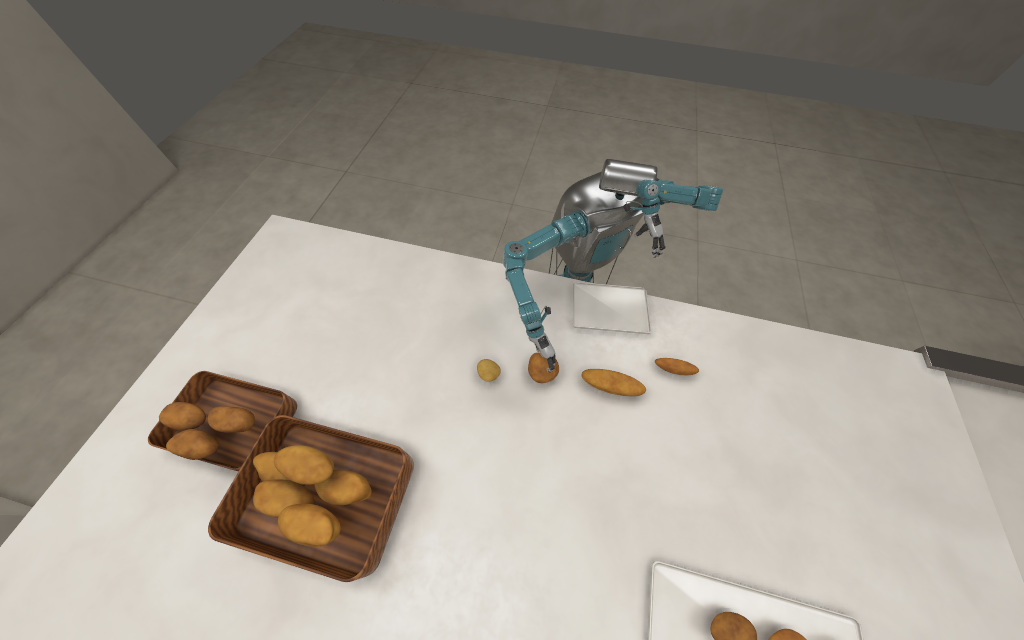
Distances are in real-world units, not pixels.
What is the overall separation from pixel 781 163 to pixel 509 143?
8.861 ft

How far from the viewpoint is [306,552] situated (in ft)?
3.811

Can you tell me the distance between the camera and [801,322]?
2.690 metres

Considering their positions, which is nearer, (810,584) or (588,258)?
(810,584)

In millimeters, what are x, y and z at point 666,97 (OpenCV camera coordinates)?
(1760, -2535, 4165)

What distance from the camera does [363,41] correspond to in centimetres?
464.9

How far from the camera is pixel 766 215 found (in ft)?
10.643

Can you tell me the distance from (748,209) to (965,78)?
409.4cm

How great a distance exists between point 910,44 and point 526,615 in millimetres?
7022

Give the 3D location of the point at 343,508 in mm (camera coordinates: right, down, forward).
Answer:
(-565, 632, 1226)

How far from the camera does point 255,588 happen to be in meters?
1.122

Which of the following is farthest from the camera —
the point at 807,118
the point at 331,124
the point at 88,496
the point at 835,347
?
the point at 807,118

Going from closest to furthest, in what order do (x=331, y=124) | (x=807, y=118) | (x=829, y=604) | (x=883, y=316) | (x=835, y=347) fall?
(x=829, y=604), (x=835, y=347), (x=883, y=316), (x=331, y=124), (x=807, y=118)

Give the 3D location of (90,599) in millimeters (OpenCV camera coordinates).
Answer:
(-1267, 840, 1099)

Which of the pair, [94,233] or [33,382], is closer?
[33,382]

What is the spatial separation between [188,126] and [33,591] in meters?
4.198

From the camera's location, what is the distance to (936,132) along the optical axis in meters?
3.947

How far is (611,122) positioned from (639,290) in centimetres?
297.5

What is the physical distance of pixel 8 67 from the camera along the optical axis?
2.264 meters

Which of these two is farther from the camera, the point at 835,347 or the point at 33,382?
the point at 33,382

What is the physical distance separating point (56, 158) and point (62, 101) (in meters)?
0.389

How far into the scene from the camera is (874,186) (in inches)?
136.86

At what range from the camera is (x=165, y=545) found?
46.14 inches
